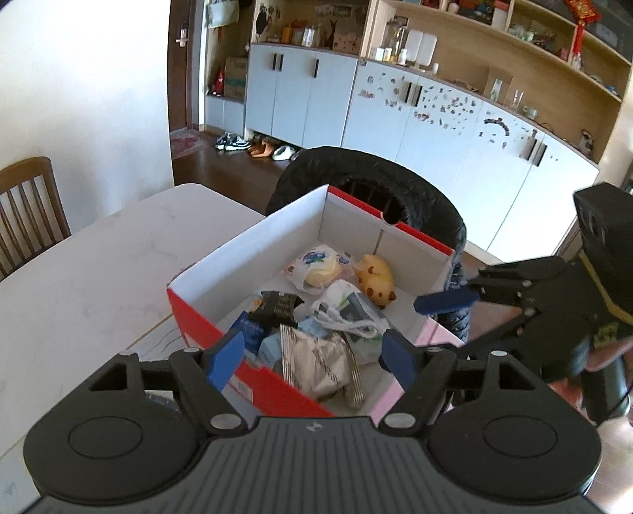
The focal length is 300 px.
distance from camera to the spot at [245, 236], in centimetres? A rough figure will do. The camera is 32 cm from the spot at [245, 236].
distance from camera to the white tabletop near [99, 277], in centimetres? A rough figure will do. The camera is 37 cm from the white tabletop near [99, 277].
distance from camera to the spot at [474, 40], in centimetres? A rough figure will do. The camera is 129 cm from the spot at [474, 40].
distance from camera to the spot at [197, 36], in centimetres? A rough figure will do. The camera is 206 cm from the spot at [197, 36].
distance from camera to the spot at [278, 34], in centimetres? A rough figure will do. The camera is 193 cm from the spot at [278, 34].
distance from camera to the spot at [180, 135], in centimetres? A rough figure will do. The camera is 262 cm from the spot at [180, 135].
